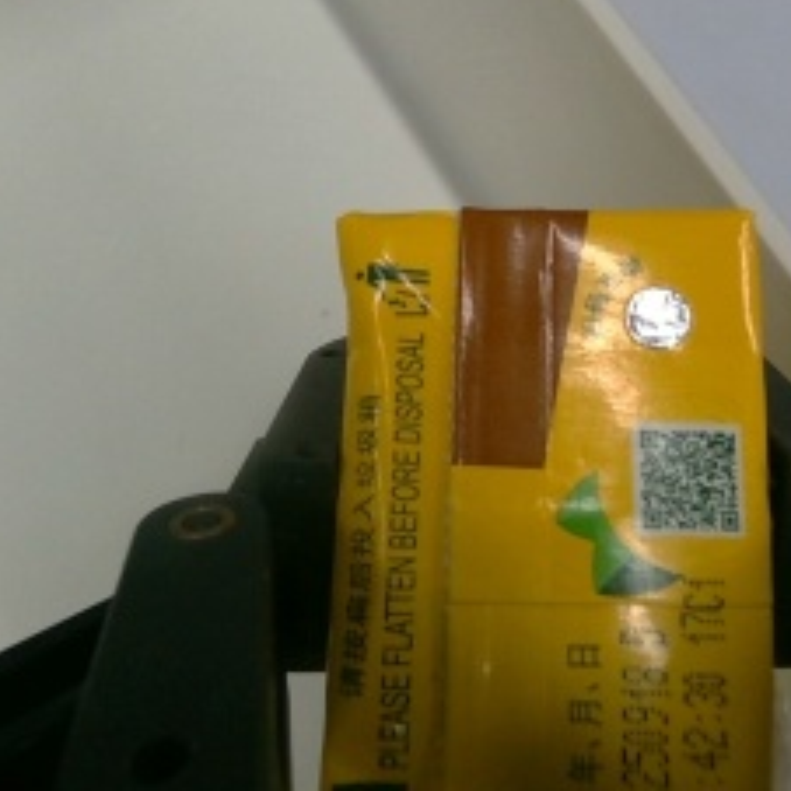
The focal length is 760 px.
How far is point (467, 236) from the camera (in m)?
0.079
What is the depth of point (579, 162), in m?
0.161
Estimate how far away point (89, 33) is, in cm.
22.3
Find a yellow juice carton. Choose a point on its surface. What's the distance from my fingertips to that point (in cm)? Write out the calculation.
Where the fingertips would meet: at (545, 414), depth ≈ 11.2 cm
Yellow juice carton: at (551, 596), depth ≈ 7.1 cm
Forward = object depth - fingertip depth = 7.1 - 11.2 = -4.1 cm
Right of the fingertips ≈ -0.3 cm
Down from the fingertips ≈ 1.5 cm
Distance = sqrt(forward^2 + right^2 + down^2) = sqrt((-4.1)^2 + (-0.3)^2 + 1.5^2) = 4.4 cm
